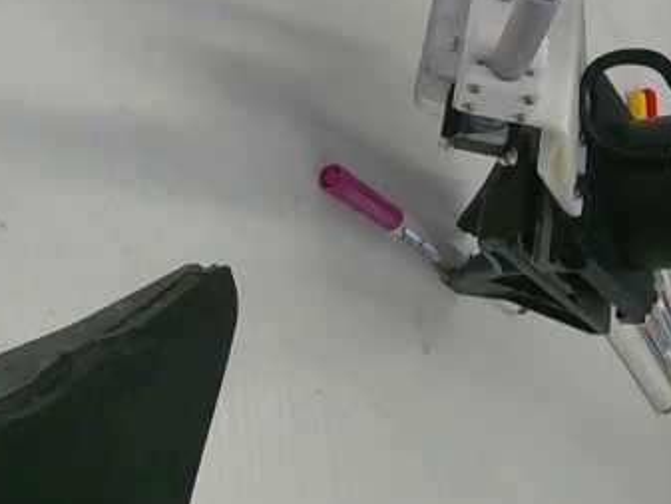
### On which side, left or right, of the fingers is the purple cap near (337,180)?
left

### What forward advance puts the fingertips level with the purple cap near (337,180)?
around 0.128 m

